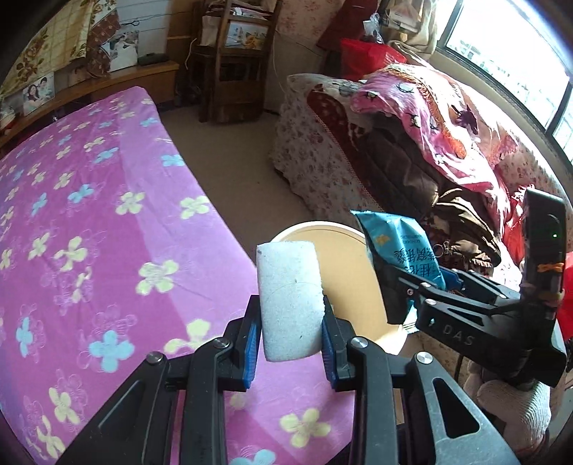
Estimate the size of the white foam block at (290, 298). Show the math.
True size ≈ 5.7 cm
Opposite edges: (286, 241), (296, 359)
Apparent size = √((296 − 286)² + (359 − 241)²) = 118 px
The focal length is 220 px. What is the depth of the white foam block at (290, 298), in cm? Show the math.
Depth = focal length × true size / apparent size = 220 × 5.7 / 118 = 10.6 cm
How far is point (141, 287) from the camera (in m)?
0.161
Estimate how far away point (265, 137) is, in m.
1.203
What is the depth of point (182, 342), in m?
0.148
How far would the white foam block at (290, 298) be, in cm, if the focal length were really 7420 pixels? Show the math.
Depth = focal length × true size / apparent size = 7420 × 5.7 / 118 = 358.4 cm
